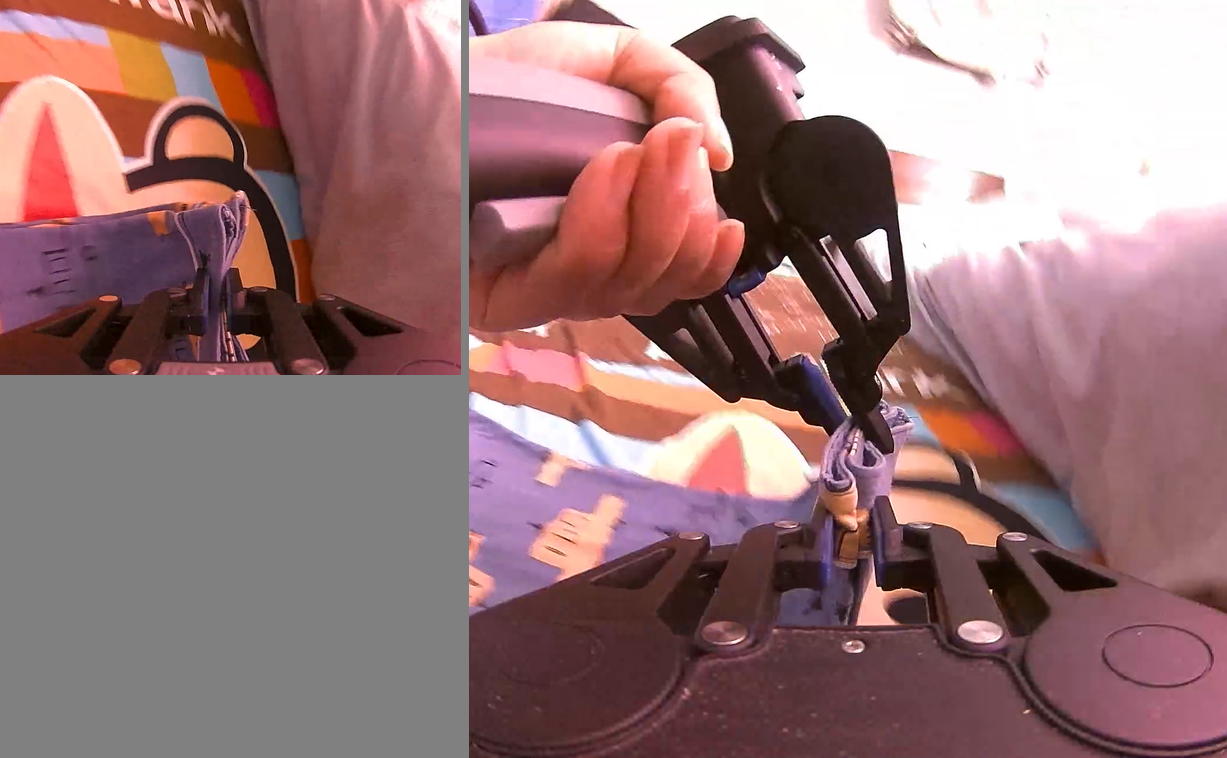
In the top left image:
depth from camera for the Paul Frank bedspread located at (45, 49)

22.9 cm

Tell me the distance from the viewpoint to the point at (18, 131).

19.9 cm

For this image, is the point at (371, 82) less than 20 cm away from the camera?

no

Depth of the point at (430, 131) from the viewer?

24.1 cm

Calculate the distance from the point at (113, 62) to the Paul Frank bedspread located at (45, 49).

7.0 cm

